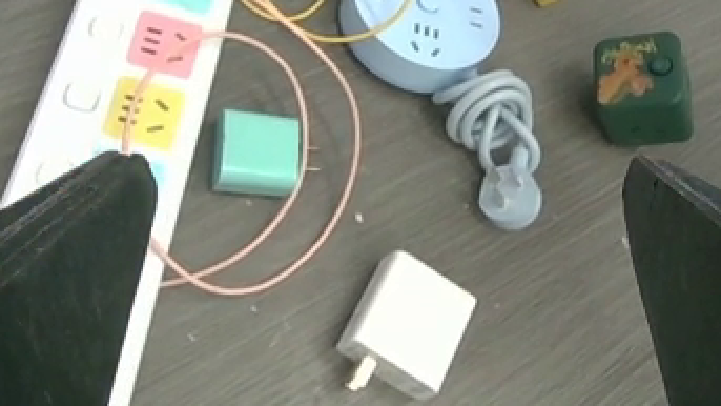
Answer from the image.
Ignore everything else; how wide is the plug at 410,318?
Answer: 5.7 cm
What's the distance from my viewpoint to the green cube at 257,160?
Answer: 43.6 cm
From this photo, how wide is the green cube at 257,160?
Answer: 4.5 cm
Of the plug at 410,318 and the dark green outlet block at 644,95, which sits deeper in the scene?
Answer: the dark green outlet block
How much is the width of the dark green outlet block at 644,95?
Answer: 5.8 cm
